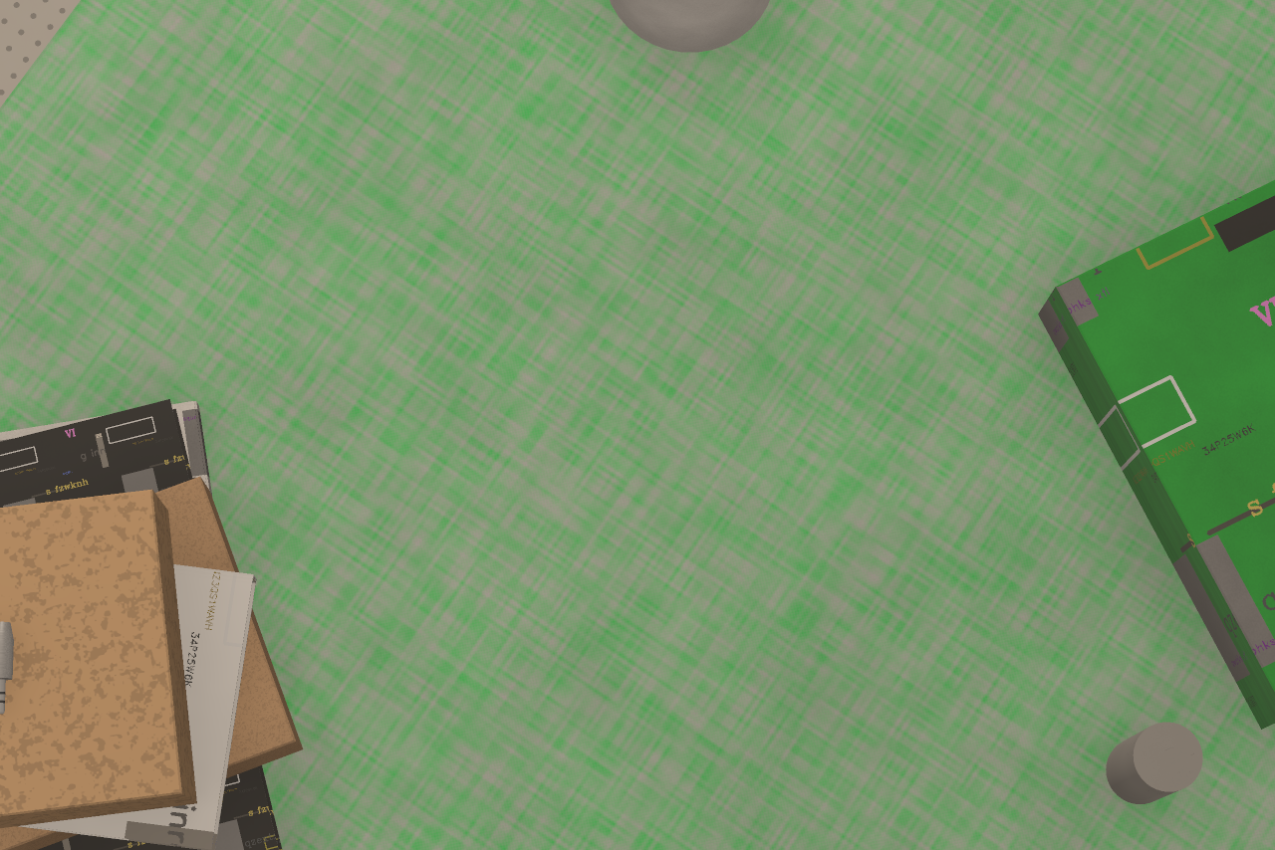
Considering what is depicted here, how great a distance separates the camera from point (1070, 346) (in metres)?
1.365

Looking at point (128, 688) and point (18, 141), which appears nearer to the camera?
point (128, 688)

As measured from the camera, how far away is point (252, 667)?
1282 mm

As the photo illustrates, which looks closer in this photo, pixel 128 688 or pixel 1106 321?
pixel 128 688

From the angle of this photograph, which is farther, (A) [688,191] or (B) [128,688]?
(A) [688,191]

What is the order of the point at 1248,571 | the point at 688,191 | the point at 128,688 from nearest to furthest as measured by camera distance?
the point at 128,688 → the point at 1248,571 → the point at 688,191

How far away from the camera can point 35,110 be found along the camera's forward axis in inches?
55.24

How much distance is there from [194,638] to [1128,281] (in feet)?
1.440

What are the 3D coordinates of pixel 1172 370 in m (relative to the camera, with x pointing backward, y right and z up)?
(-1.335, 0.237, 0.024)

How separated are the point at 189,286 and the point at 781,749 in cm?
34.4

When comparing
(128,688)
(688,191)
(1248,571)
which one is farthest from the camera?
(688,191)

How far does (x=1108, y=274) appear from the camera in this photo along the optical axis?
1.343 meters

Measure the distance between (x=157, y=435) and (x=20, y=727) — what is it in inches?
6.99

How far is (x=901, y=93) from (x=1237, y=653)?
0.304 metres

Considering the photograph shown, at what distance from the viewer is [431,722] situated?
1350mm

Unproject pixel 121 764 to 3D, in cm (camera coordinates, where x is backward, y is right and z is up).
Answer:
(-120.9, -20.7, -13.6)

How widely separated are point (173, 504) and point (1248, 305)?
481mm

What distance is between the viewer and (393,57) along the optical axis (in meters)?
1.412

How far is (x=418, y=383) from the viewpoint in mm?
1381

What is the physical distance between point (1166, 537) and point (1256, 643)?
0.072 m

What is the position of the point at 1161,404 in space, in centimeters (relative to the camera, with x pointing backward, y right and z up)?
(-133.1, 23.1, 0.9)

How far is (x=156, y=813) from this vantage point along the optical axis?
49.44 inches

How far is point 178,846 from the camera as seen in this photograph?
1.265 meters
